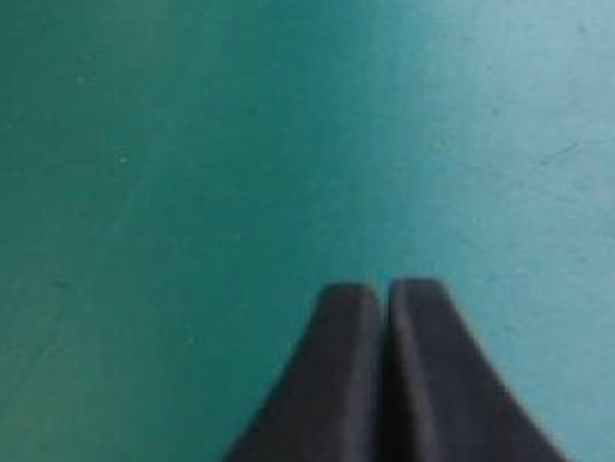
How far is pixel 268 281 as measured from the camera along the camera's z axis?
346 mm

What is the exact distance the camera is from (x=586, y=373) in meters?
0.312

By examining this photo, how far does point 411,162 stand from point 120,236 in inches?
3.88

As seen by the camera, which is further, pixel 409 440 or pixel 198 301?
pixel 198 301

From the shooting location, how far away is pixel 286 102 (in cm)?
40.1

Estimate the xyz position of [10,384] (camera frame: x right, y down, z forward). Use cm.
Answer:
(-8.3, 4.2, 33.1)

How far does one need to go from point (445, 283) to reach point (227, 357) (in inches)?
2.67

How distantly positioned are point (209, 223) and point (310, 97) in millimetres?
67

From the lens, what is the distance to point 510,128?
1.245ft

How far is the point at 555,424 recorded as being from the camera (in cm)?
30.3

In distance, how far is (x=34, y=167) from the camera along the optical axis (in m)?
0.391

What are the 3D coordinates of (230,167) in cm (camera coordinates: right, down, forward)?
(-2.6, -2.2, 38.1)

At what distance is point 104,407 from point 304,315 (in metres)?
0.061

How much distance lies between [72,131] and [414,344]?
317 mm

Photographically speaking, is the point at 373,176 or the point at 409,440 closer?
the point at 409,440

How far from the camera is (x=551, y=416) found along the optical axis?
1.002 feet

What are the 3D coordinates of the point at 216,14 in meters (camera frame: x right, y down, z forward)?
(-0.037, -0.087, 0.440)

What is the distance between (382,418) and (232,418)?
22.2 cm

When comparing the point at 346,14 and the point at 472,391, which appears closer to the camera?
the point at 472,391

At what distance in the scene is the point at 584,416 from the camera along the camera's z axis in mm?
304

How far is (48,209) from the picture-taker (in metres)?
0.376
